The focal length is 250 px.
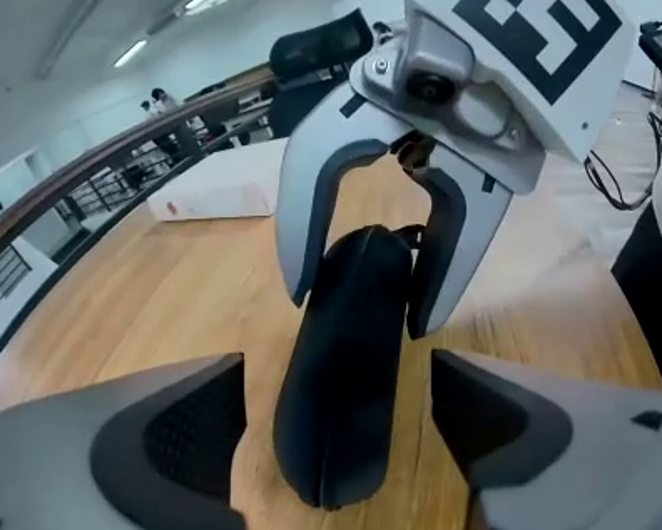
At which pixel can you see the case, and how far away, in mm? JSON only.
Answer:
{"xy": [331, 433], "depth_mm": 101}

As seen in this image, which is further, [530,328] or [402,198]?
[402,198]

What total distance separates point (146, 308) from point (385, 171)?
423mm

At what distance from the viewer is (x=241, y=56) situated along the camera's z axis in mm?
3615

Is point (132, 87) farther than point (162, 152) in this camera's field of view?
Yes

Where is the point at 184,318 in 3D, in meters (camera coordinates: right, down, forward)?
(-0.169, 0.065, 0.274)

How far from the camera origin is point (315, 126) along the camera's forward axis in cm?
10.5

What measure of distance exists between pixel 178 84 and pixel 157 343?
5.950 meters

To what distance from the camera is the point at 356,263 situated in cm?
13.0

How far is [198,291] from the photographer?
0.989 feet

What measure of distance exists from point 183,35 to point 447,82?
6.012 m

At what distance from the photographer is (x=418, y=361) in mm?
176

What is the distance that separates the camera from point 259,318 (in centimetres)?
24.6

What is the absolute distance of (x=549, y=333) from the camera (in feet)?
0.503

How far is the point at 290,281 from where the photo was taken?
131 mm

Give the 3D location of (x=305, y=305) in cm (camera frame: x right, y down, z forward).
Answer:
(-2.5, 3.8, 24.1)

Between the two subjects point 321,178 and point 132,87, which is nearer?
point 321,178

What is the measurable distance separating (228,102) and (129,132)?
630 millimetres
